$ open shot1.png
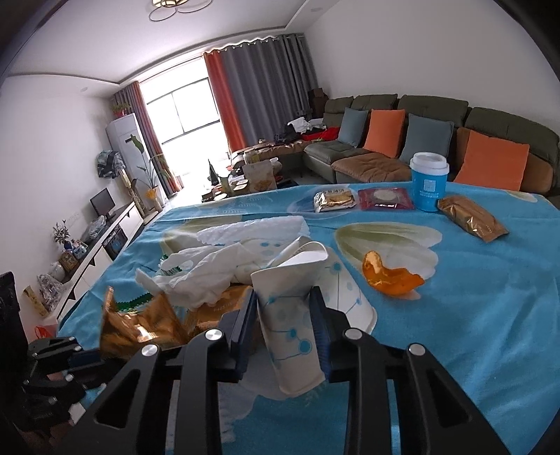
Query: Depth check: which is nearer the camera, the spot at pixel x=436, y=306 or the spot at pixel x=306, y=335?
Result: spot at pixel x=306, y=335
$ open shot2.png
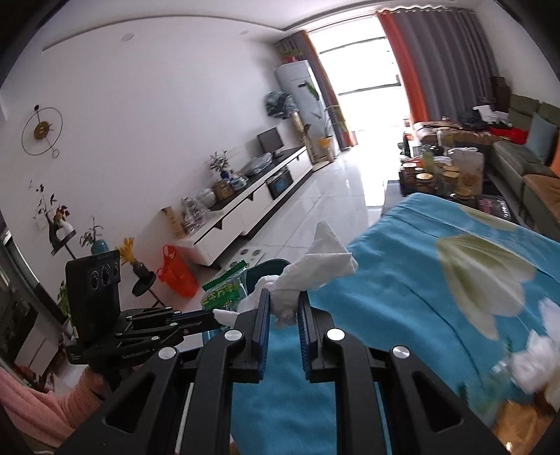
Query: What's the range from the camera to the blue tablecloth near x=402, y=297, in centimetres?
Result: 20.7
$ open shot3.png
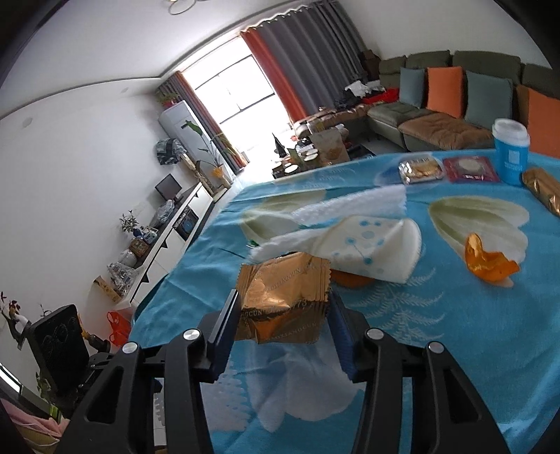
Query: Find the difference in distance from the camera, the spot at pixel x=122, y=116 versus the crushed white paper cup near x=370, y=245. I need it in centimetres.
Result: 184.3
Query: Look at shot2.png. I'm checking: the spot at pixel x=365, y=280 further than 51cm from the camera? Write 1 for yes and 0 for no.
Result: 0
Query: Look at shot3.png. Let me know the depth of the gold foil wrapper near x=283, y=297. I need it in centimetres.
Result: 11.4
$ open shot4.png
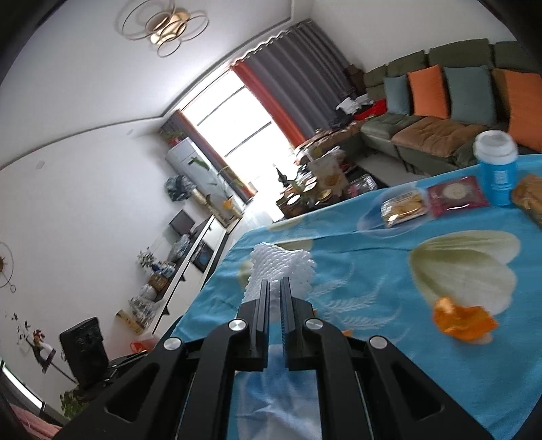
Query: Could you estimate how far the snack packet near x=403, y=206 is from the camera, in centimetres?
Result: 22.7
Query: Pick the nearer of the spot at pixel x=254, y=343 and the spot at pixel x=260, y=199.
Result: spot at pixel x=254, y=343
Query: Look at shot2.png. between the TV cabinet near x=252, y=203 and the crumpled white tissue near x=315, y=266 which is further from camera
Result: TV cabinet
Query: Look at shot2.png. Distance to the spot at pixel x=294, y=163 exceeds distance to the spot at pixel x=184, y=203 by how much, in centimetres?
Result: 84.2
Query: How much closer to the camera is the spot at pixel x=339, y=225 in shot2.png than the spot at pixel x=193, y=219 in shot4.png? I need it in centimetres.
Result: 137.1
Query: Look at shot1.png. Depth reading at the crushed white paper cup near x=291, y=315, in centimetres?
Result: 11.4
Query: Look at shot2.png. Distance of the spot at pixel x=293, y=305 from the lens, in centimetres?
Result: 11.9
